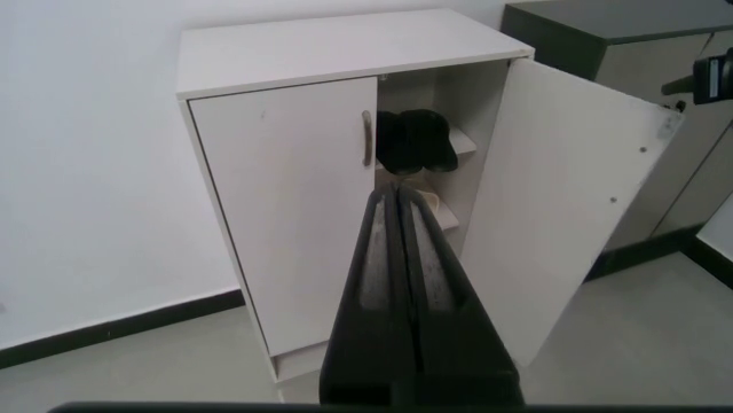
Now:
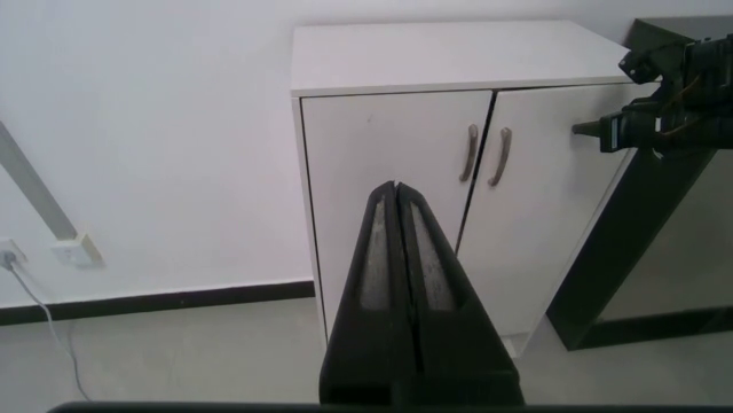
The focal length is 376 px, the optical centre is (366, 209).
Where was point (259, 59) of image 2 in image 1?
[150, 67]
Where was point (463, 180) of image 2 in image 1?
[366, 165]
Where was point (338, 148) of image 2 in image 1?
[236, 147]
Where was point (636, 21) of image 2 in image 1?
[506, 6]
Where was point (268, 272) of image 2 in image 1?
[199, 286]
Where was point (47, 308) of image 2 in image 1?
out of view
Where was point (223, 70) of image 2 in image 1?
[113, 81]
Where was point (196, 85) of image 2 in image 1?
[84, 100]
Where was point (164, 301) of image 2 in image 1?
[87, 335]
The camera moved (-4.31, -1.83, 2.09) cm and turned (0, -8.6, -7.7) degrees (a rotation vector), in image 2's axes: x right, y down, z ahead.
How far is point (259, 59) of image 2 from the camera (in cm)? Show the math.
In image 1: (150, 67)
Lens distortion: small
With the camera's turn undone = (150, 67) rotated by (0, 8.6, 7.7) degrees = (238, 54)
Disparity in x = 238 - 259 = -21 px
Pixels from centre = 238 - 366 = -128 px
Depth = (focal length × move right - pixels from centre × move ahead) / disparity = (376 × (-4.31) - (-128) × 2.09) / (-21) = (-1620.56 - (-267.52)) / (-21) = -1353.04 / (-21) = 64.4 cm
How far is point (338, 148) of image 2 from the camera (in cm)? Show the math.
In image 1: (236, 147)
Lens distortion: small
With the camera's turn undone = (236, 147) rotated by (0, 8.6, 7.7) degrees = (305, 137)
Disparity in x = 305 - 338 = -33 px
Pixels from centre = 305 - 366 = -61 px
Depth = (focal length × move right - pixels from centre × move ahead) / disparity = (376 × (-4.31) - (-61) × 2.09) / (-33) = (-1620.56 - (-127.49)) / (-33) = -1493.07 / (-33) = 45.2 cm
